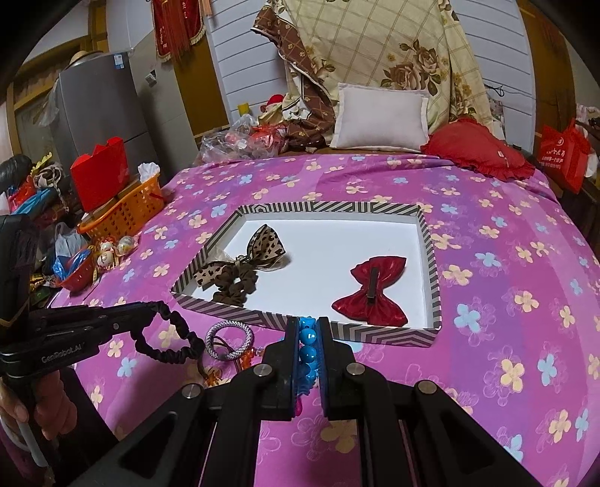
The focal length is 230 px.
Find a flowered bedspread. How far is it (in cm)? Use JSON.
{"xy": [490, 245], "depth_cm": 27.8}
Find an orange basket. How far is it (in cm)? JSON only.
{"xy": [126, 218], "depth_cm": 52.2}
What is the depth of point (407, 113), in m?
0.72
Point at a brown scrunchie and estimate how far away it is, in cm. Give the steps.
Pixel: (232, 293)
Endpoints: (213, 280), (255, 287)
Size in the image = sqrt((255 - 213)**2 + (287 - 280)**2) = 43 px
Actual size ~ 5.7 cm
Distance = focal length * actual size / size in the image = 230 * 5.7 / 43 = 30.5 cm
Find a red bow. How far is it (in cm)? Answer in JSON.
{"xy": [367, 305], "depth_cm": 23.6}
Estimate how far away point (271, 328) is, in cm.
25.3
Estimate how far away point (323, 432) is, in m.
0.16
